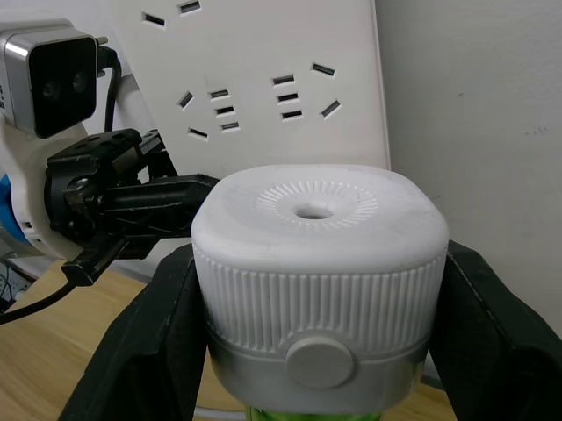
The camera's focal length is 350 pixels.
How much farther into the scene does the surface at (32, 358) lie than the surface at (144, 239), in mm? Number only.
261

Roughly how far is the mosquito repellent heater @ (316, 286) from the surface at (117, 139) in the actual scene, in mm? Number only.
130

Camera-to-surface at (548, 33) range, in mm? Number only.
125

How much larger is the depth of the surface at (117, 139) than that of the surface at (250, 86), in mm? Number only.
47

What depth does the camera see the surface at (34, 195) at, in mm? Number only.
142

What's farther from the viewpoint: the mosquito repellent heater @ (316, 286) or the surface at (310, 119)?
surface at (310, 119)

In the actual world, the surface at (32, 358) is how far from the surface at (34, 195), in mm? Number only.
379

